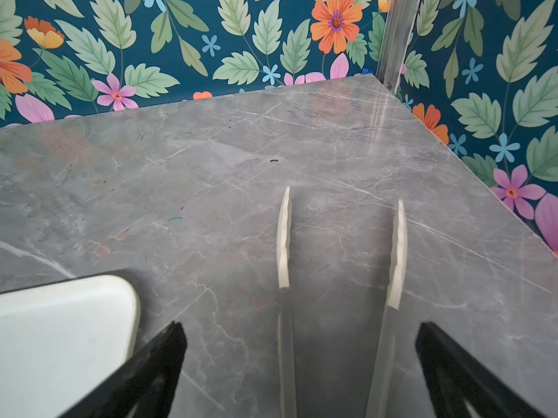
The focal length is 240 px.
**Question:** What's the camera depth reading for the white tray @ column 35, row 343? Measure in centimeters.
**Answer:** about 15.8 cm

**Question:** What planar nudge makes the fingers point straight at the white tray? Measure in centimeters.
**Answer:** left 17.4 cm, then down 6.4 cm

